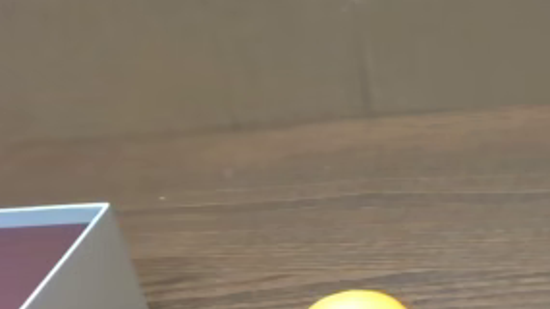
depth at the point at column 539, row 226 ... 416 millimetres
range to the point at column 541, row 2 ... 538 millimetres
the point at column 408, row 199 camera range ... 481 millimetres
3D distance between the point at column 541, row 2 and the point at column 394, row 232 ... 262 millimetres
